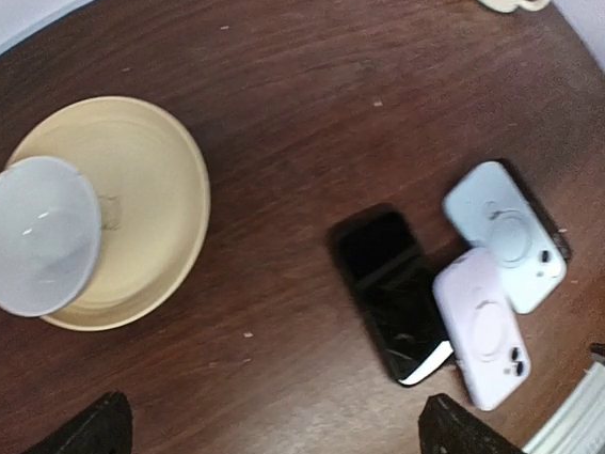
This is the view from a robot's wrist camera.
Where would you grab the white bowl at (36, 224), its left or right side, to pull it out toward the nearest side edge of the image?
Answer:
left
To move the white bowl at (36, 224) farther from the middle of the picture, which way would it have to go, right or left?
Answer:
left
